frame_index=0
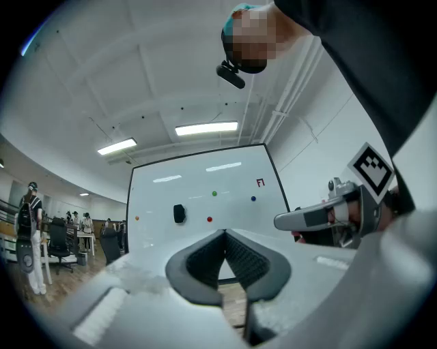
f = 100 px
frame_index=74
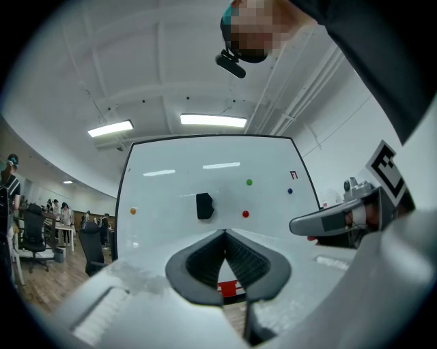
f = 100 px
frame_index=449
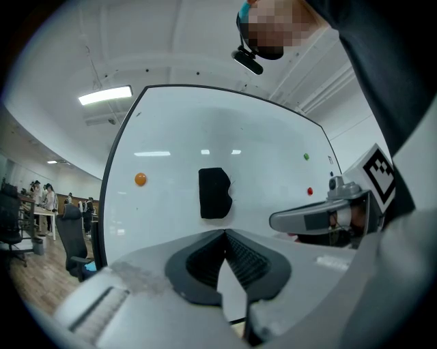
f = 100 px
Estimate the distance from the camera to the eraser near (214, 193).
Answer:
0.24 meters.
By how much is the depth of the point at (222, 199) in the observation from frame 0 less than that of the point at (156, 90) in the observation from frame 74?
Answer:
1.05 meters.
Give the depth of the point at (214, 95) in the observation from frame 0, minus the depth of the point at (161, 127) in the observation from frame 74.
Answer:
-0.62 meters.
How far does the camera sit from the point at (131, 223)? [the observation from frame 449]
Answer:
0.18 meters.
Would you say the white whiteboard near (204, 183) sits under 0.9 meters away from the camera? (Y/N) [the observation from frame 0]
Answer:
Y.
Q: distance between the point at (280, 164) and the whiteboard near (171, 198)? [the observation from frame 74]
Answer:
0.65 meters.
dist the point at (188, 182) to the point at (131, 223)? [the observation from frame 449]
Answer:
0.17 meters.
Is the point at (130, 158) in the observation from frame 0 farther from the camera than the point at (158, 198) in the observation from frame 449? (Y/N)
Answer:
Y.
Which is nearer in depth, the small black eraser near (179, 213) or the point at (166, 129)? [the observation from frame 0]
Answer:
The small black eraser near (179, 213).
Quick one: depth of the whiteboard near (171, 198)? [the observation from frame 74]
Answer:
0.46 meters.
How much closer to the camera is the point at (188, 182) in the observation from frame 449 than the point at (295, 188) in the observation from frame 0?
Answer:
1.99 meters.
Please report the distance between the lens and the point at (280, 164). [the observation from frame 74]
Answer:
0.59 meters.
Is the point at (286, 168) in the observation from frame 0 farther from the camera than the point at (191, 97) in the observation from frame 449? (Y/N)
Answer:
Y.
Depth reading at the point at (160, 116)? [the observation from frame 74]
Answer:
2.30 meters.
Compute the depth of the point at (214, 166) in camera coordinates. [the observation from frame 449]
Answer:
0.27 meters.
